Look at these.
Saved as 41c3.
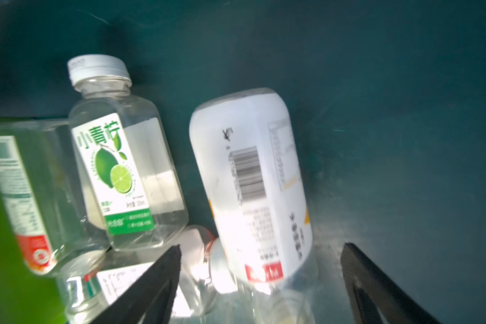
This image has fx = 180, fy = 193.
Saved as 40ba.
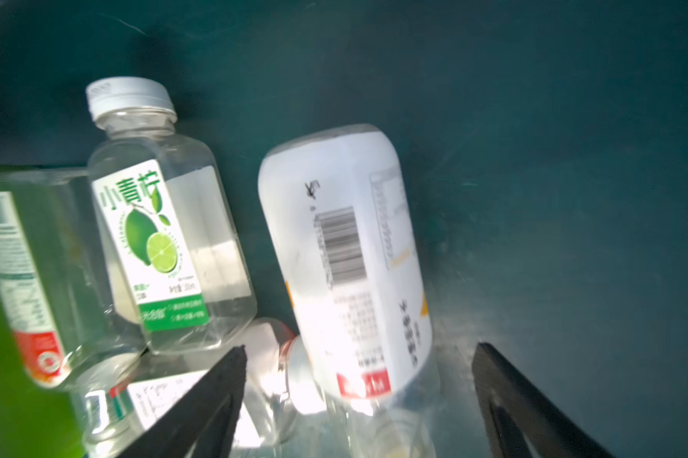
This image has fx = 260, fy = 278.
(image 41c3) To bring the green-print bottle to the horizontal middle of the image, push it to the right.
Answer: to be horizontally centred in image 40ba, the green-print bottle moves right.
